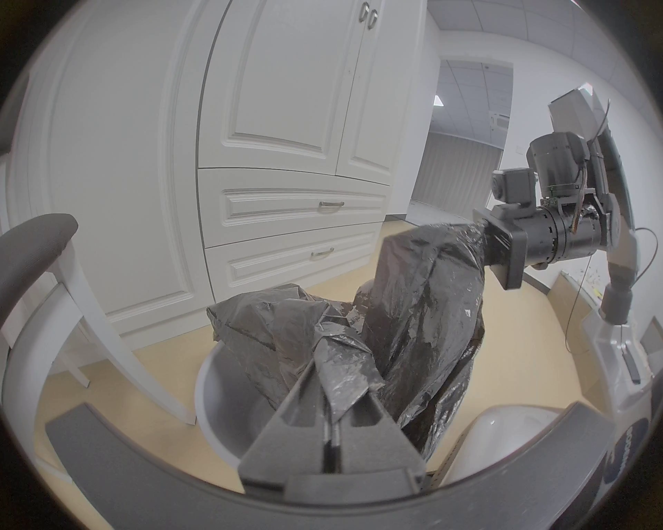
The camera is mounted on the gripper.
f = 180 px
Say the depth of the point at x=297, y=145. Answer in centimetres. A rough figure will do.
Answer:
41
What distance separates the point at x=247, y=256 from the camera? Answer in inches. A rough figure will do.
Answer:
19
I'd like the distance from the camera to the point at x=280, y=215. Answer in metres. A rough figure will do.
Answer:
0.48
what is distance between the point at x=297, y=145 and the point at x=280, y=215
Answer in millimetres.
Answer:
195
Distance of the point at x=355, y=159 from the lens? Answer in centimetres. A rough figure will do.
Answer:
57
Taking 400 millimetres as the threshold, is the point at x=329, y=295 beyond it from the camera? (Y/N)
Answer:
Y
